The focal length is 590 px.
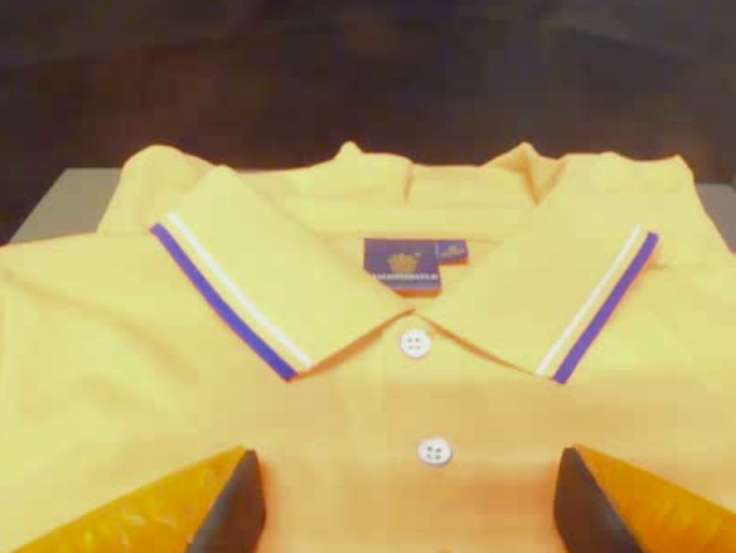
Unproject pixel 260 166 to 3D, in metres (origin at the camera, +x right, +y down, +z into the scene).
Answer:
(-0.133, -0.152, 0.698)

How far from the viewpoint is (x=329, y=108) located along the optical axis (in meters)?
0.639

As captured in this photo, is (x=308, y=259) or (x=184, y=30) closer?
(x=308, y=259)

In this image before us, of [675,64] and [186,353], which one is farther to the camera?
[675,64]

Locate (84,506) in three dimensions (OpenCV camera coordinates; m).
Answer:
(-0.075, 0.070, 0.129)

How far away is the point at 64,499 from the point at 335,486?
0.242ft

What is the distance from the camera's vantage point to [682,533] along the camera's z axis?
95 millimetres

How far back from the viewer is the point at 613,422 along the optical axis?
0.518ft

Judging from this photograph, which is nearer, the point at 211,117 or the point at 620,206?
the point at 620,206

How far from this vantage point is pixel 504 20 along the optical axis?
560mm

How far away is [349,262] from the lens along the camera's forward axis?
0.658 ft

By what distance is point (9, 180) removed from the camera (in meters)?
0.648

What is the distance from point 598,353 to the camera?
0.178 m

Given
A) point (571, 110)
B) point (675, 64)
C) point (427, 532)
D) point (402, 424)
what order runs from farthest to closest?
point (571, 110) > point (675, 64) > point (402, 424) > point (427, 532)

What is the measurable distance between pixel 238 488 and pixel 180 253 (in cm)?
9.8

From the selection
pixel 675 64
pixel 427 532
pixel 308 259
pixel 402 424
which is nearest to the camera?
pixel 427 532

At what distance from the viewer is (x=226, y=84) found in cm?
59.4

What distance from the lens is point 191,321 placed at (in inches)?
7.14

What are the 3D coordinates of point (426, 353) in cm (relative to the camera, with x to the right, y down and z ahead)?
(1.7, 2.7, 17.6)

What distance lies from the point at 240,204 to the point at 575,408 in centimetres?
13.8

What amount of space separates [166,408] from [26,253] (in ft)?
0.329

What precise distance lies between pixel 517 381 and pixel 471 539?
0.192 feet

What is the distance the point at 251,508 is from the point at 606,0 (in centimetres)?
60.5
